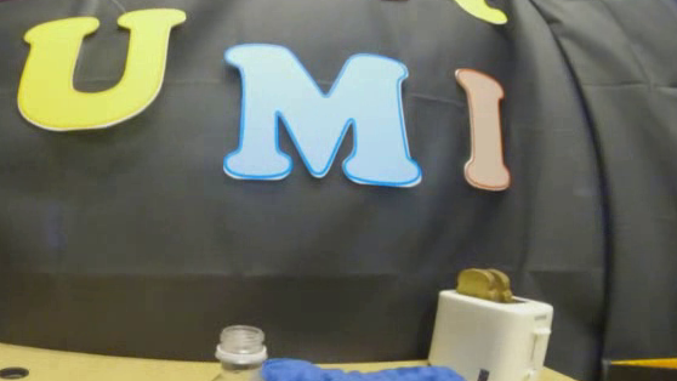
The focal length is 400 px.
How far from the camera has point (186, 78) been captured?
0.670m

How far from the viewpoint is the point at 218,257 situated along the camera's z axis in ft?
2.110

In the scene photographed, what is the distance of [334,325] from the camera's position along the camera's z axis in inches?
27.68

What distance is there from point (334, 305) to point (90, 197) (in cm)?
50.6

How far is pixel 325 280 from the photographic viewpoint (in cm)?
70.6

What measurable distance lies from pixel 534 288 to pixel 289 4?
3.098ft

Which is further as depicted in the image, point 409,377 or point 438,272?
point 438,272

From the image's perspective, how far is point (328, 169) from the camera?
73.5 centimetres

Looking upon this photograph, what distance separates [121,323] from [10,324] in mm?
236

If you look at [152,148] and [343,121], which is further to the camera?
[343,121]

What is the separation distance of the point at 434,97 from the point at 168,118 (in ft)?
1.879

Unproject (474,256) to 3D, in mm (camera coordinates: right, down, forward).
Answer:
(315, 147, 831)

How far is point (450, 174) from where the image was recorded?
830 mm

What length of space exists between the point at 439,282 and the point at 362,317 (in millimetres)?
194

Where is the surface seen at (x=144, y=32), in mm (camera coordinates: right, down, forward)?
(-346, -387, 660)

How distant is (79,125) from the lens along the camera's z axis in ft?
1.934

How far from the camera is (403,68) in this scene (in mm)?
830

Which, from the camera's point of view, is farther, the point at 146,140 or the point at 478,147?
the point at 478,147

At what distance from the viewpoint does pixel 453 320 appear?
0.681 m

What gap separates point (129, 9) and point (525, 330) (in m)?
1.003

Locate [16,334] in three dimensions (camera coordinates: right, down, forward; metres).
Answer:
(-0.588, 0.287, 0.484)
